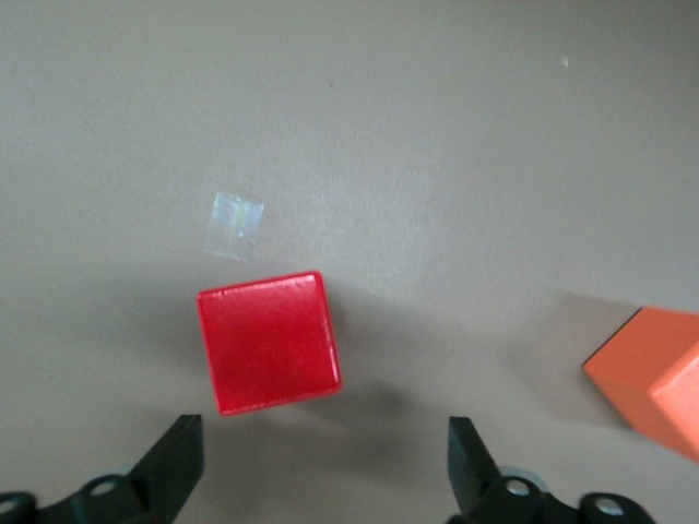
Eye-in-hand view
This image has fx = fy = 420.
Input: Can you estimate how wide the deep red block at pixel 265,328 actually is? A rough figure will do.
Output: 47mm.
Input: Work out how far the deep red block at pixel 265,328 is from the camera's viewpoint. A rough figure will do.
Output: 159mm.
